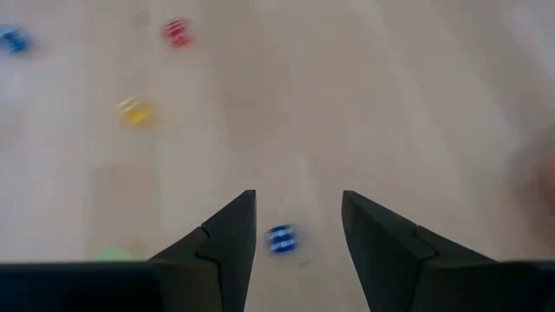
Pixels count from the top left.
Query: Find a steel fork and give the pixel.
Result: Not in this picture
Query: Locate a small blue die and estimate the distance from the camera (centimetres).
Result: column 280, row 240, 15.8 cm
